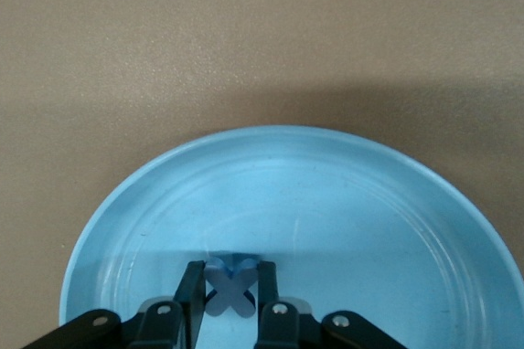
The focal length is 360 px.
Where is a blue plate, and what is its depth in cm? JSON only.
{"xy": [366, 233], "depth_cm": 15.8}
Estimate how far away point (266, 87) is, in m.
0.156
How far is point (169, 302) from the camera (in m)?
0.120
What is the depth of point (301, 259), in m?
0.164
